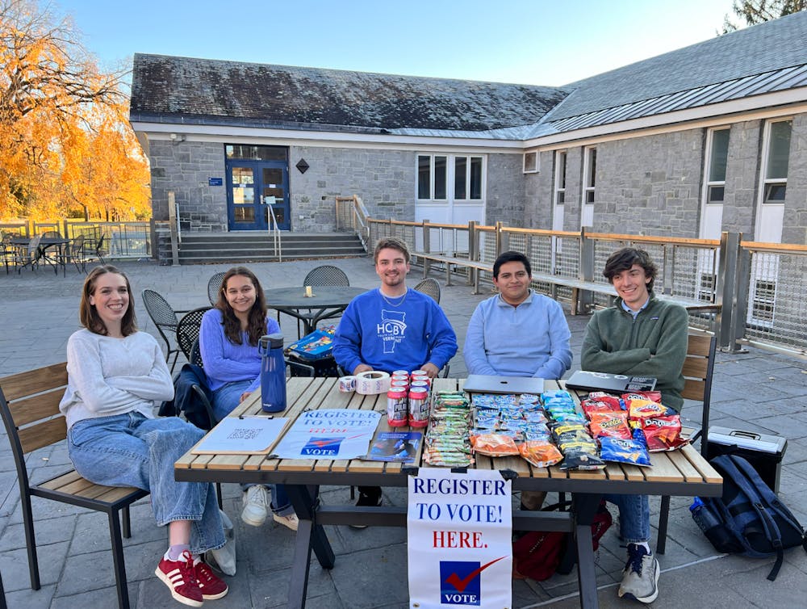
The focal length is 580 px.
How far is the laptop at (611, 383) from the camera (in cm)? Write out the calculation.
Edge pixels: (567, 379), (655, 388)
Actual size ≈ 37.5 cm
Apparent size = √((655 - 567)² + (388 - 379)²) = 88 px
Depth = focal length · actual size / apparent size = 580 · 37.5 / 88 = 247.2 cm
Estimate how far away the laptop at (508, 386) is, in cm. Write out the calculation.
Edge pixels: (463, 383), (543, 386)
Actual size ≈ 33.4 cm
Apparent size = √((543 - 463)² + (386 - 383)²) = 80 px
Depth = focal length · actual size / apparent size = 580 · 33.4 / 80 = 242.2 cm
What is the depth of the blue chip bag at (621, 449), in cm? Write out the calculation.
Edge pixels: (599, 447), (648, 453)
Actual size ≈ 15.2 cm
Apparent size = √((648 - 599)² + (453 - 447)²) = 49 px
Depth = focal length · actual size / apparent size = 580 · 15.2 / 49 = 179.9 cm
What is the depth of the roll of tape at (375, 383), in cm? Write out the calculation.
Edge pixels: (355, 382), (390, 382)
Actual size ≈ 15.1 cm
Apparent size = 390 - 355 = 35 px
Depth = focal length · actual size / apparent size = 580 · 15.1 / 35 = 250.2 cm
